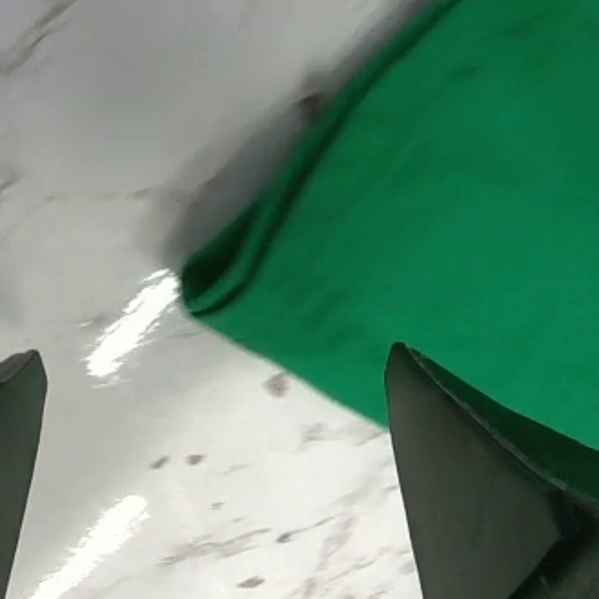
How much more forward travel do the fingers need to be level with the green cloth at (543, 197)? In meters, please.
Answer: 0.07 m
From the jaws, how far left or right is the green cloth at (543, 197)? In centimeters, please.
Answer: right by 10 cm
